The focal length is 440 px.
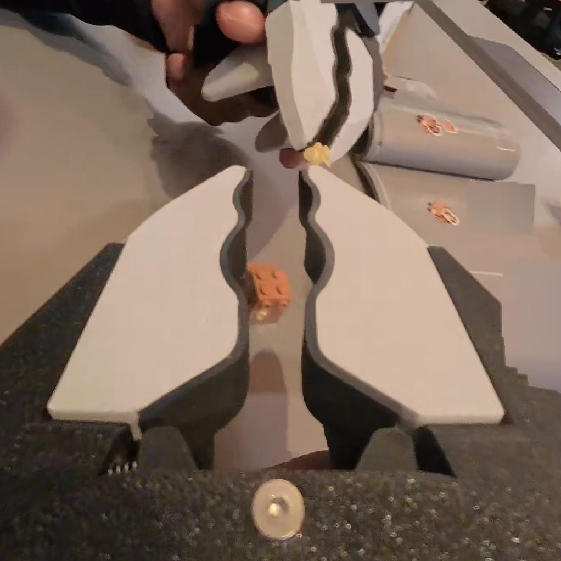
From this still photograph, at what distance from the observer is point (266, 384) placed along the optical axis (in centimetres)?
19.8

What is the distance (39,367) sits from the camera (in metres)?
0.07

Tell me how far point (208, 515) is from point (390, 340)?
1.52 inches

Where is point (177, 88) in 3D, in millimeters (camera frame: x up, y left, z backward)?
(111, 59, -235)

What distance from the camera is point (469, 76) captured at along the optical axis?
0.49 meters

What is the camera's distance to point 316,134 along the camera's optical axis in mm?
148

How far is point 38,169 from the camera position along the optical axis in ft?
0.73

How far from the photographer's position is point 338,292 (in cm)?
8.6

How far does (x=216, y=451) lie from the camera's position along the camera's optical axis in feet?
0.58

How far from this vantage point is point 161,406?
0.224ft

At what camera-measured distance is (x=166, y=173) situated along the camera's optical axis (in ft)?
0.82

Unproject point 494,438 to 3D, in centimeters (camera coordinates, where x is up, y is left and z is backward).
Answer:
(-2.1, -3.0, -6.6)

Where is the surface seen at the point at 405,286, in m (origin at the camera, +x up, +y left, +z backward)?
(0.000, -0.024, -0.087)

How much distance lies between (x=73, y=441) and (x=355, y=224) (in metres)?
0.07
